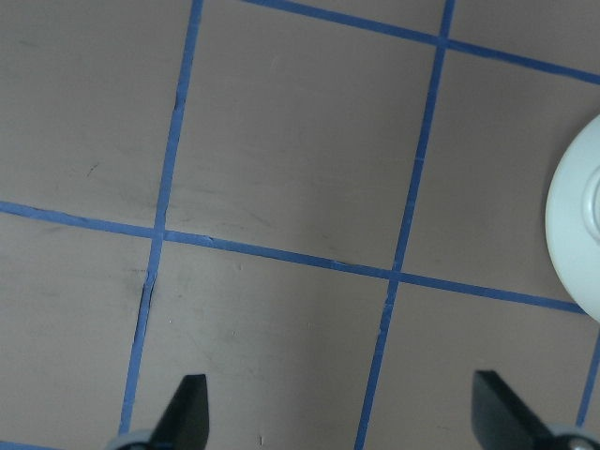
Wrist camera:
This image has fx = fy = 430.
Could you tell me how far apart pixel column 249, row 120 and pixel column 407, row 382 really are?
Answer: 12.4 inches
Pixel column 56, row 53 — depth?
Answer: 15.9 inches
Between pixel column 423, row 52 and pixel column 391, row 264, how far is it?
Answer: 8.5 inches
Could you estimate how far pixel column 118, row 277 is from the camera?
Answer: 16.7 inches
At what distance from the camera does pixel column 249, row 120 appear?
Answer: 16.6 inches
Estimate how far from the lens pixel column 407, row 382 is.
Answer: 18.0 inches
